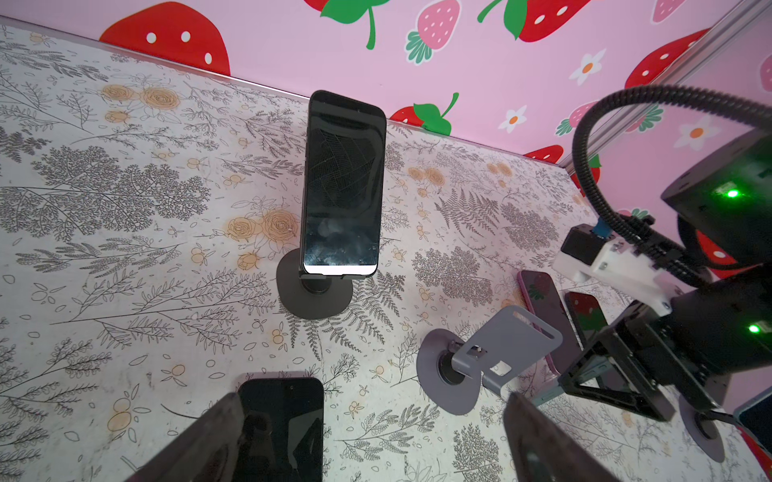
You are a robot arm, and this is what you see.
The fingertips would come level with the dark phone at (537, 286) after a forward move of 0.277 m.
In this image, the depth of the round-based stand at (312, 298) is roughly 0.280 m.
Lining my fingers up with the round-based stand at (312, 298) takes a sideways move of 0.067 m to the left.
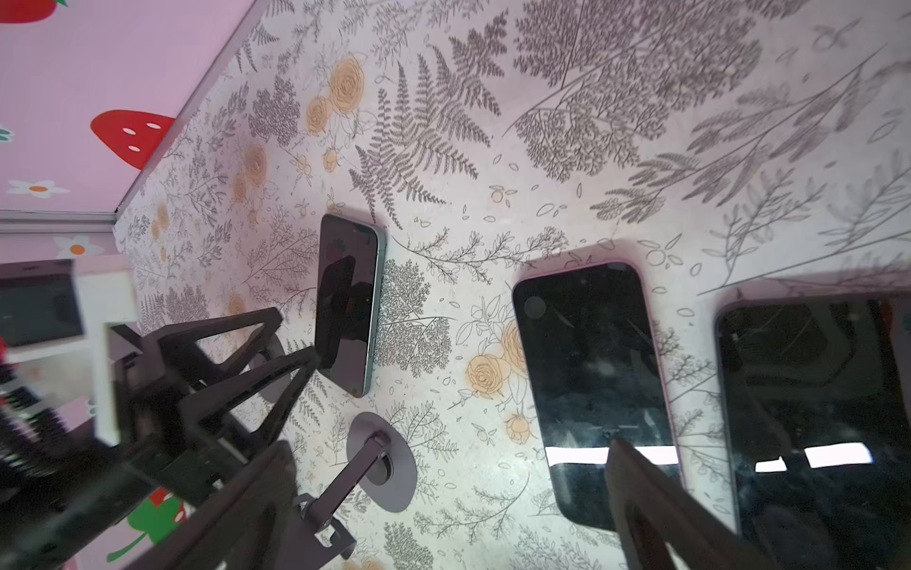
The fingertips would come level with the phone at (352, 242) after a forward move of 0.187 m.
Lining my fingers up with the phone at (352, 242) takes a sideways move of 0.083 m to the left.
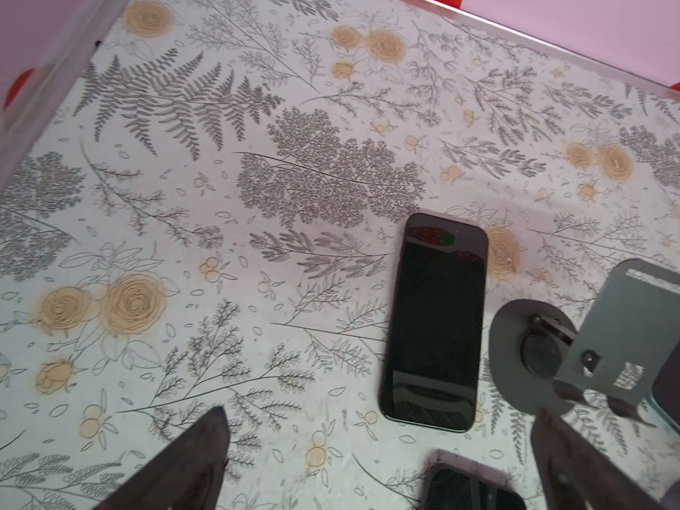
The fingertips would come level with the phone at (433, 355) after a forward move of 0.104 m.
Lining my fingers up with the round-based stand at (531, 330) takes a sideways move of 0.117 m to the right.
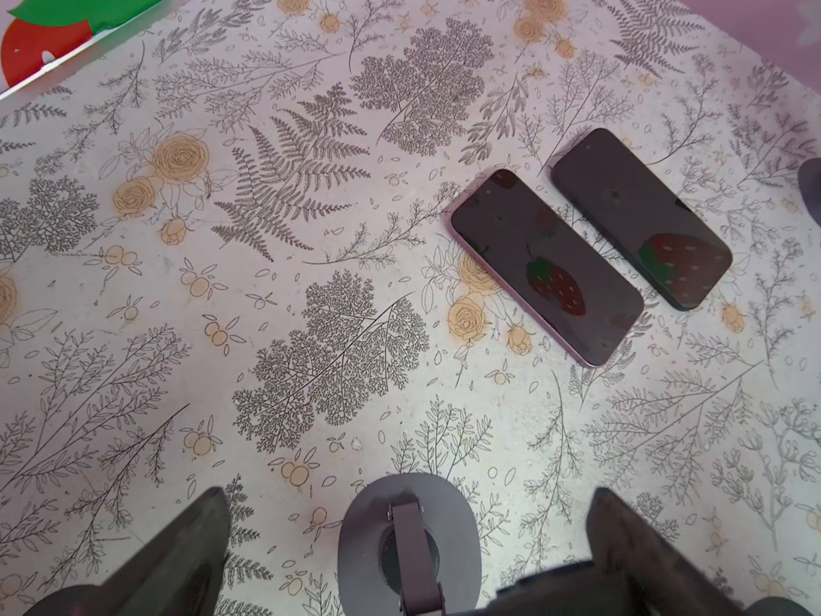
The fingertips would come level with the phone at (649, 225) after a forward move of 0.218 m.
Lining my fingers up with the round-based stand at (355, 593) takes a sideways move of 0.031 m to the left.
